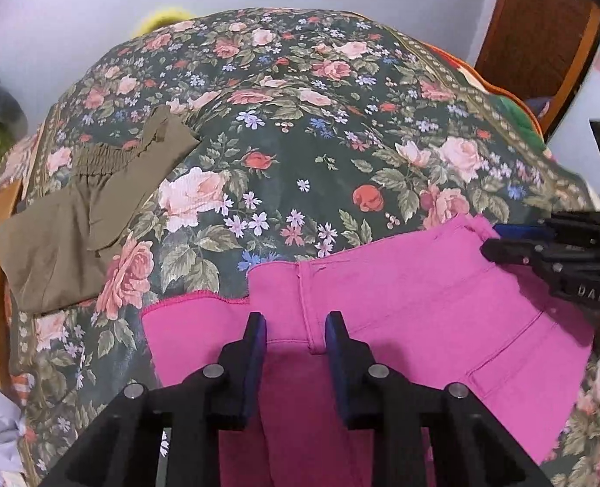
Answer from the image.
Which lies at a shorter distance from the camera: pixel column 181, row 370 or pixel column 264, row 249? pixel column 181, row 370
For this image, determine the depth of pixel column 456, row 350. No need to be exact. Don't use digits. twelve centimetres
What's the distance from my viewpoint to pixel column 300, row 64? No need to be exact. Don't use digits. thirty-three centimetres
how much behind pixel column 286, row 460 is pixel column 181, row 91
No need to be exact. Don't use digits. twenty-seven centimetres
